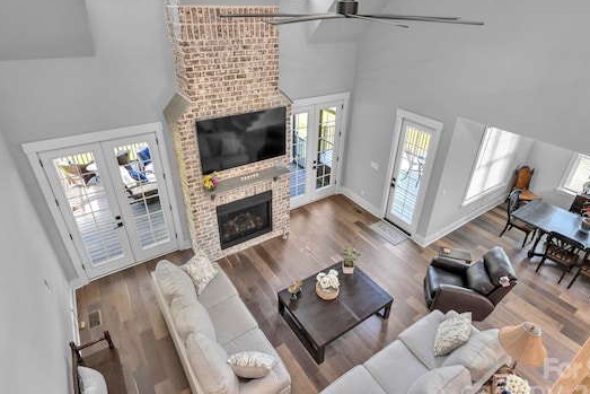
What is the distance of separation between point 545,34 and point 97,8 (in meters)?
5.14

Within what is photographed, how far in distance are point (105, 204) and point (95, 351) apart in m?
1.94

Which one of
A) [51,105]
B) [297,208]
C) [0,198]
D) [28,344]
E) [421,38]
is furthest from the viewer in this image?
[297,208]

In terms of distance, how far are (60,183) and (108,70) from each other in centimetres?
162

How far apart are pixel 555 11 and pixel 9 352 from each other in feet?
18.9

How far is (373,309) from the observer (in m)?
4.31

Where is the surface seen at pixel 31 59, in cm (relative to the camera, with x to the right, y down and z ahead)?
(-296, -155, 379)

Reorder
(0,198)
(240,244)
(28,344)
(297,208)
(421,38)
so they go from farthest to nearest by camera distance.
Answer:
(297,208) > (240,244) > (421,38) > (0,198) > (28,344)

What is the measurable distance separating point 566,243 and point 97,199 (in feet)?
23.1

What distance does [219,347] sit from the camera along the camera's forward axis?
3.48 metres

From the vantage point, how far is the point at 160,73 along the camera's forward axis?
4606 mm

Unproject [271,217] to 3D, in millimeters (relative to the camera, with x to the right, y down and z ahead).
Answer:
(-418, 354, 6100)

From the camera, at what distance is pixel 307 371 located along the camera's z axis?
417cm

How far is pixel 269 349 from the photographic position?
12.7ft

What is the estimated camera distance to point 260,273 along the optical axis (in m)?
5.55

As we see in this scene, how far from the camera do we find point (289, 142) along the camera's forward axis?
222 inches

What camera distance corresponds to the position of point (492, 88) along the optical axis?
439 cm

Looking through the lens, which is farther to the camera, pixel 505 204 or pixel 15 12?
pixel 505 204

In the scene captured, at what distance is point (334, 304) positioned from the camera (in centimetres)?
439

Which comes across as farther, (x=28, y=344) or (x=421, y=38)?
(x=421, y=38)

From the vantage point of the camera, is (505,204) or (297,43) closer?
(297,43)

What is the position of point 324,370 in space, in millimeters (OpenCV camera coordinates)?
(356, 2082, 4171)

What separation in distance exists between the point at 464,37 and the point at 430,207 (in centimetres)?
269
